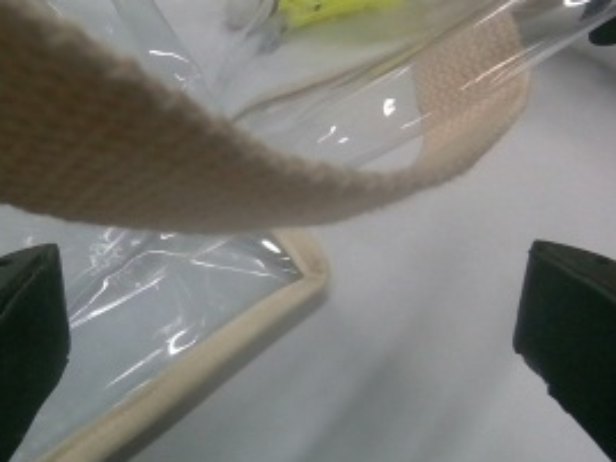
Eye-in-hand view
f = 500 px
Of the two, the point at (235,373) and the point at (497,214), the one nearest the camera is the point at (235,373).
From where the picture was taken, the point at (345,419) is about six inches away.
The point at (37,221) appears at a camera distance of seven inches.
